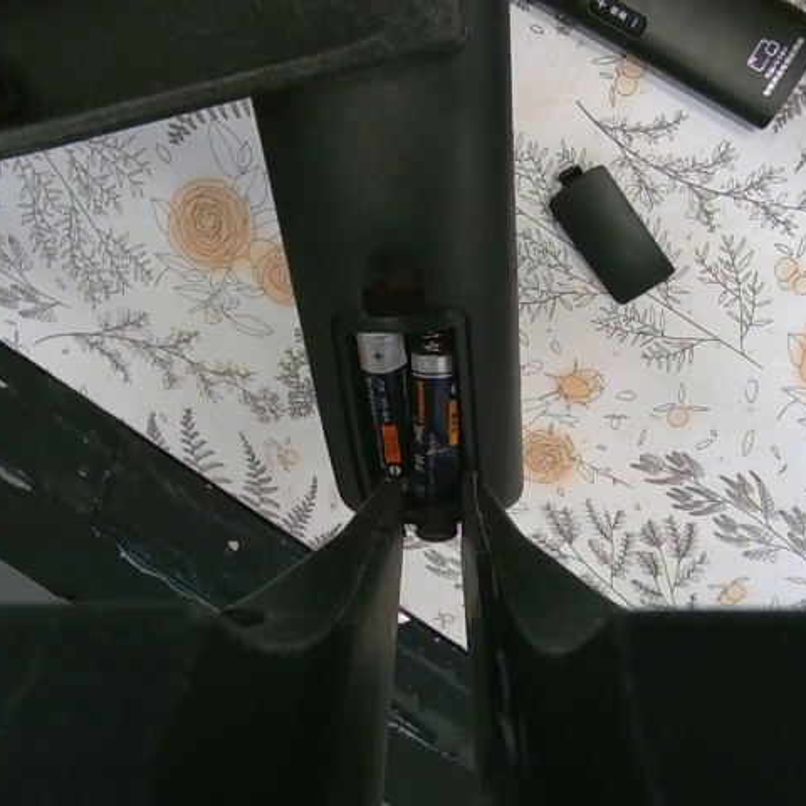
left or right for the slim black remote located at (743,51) right
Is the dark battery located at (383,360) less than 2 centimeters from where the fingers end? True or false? False.
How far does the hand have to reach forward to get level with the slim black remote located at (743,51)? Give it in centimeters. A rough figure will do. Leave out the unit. 18
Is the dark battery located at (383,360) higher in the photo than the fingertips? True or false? True.
